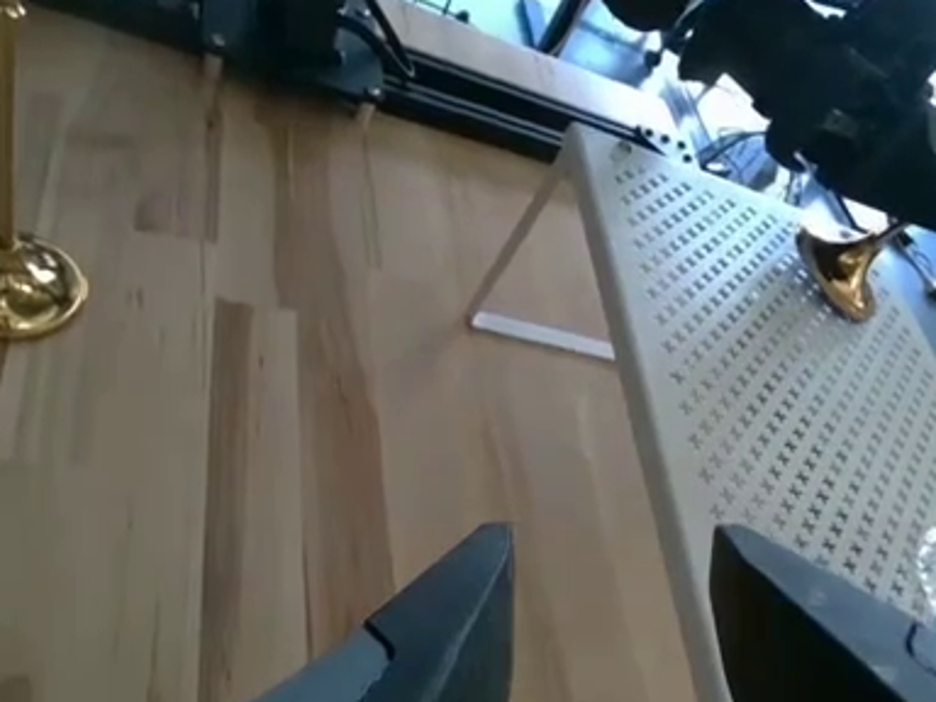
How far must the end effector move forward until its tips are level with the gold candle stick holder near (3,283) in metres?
0.273 m.
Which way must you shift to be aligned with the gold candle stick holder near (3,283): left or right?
Left.
